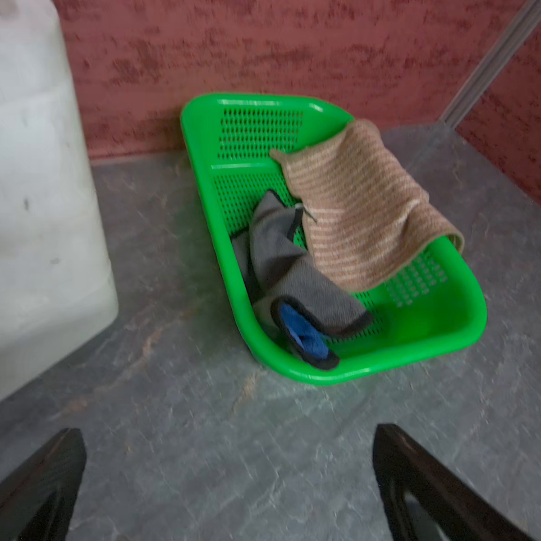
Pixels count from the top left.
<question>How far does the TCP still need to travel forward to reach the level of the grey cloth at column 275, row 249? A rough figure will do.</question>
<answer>27 cm.</answer>
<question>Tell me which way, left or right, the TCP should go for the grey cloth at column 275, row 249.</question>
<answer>Right.</answer>
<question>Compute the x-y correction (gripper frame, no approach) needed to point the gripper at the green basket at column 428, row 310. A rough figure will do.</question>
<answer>Right 22 cm, then down 11 cm.</answer>
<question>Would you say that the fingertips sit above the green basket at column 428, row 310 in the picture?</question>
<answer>No.</answer>
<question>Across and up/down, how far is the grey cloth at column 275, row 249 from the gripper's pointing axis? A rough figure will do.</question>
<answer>Right 6 cm, then down 6 cm.</answer>
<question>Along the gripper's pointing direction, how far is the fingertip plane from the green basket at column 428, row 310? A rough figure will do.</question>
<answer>22 cm.</answer>
